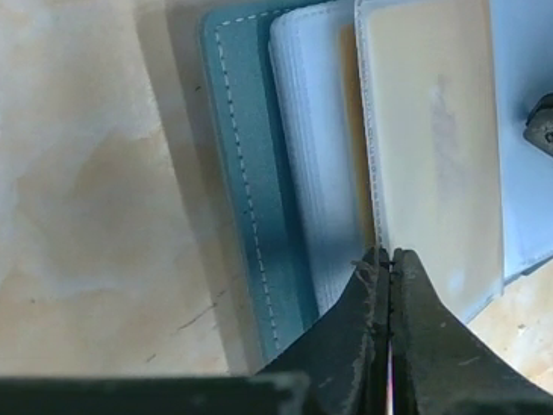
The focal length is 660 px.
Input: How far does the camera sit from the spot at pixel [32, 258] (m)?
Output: 0.134 m
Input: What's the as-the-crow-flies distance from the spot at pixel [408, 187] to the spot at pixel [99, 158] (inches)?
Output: 2.7 in
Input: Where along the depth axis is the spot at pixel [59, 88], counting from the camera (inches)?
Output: 5.1 in
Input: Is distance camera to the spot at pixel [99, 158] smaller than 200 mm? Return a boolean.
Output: true
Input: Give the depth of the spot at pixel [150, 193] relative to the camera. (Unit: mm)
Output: 143 mm
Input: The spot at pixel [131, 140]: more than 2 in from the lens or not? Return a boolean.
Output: true
